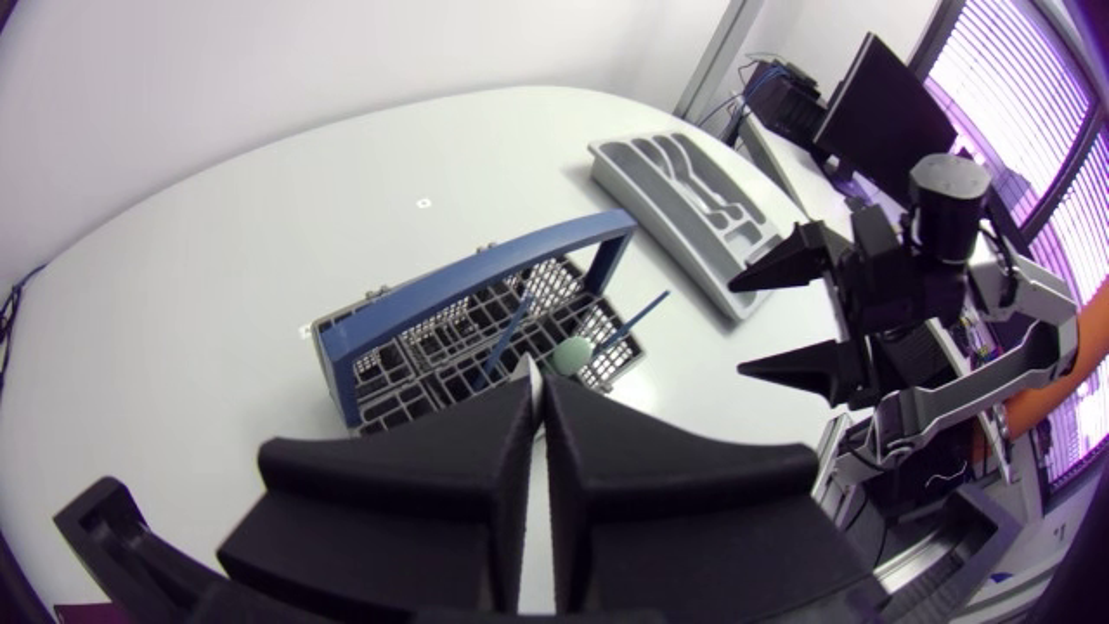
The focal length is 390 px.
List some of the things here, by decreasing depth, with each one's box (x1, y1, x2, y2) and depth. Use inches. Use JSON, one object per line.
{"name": "gray cutlery tray", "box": [589, 133, 781, 321], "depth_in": 23.2}
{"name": "blue and gray cutlery basket", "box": [312, 210, 643, 435], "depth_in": 10.3}

